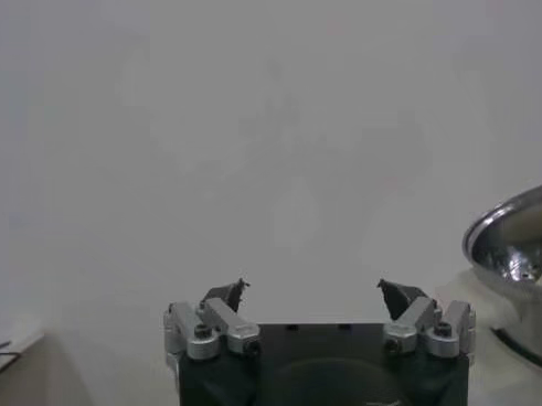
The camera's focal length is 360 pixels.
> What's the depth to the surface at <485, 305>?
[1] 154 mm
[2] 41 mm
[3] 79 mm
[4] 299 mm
[4]
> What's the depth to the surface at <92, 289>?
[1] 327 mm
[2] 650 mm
[2]
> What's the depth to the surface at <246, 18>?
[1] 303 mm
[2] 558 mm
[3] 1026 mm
[2]
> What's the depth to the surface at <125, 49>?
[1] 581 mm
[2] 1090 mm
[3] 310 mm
[1]
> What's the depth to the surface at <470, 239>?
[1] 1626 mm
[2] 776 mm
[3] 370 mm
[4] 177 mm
[3]
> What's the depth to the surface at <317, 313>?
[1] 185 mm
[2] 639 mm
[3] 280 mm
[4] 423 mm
[2]
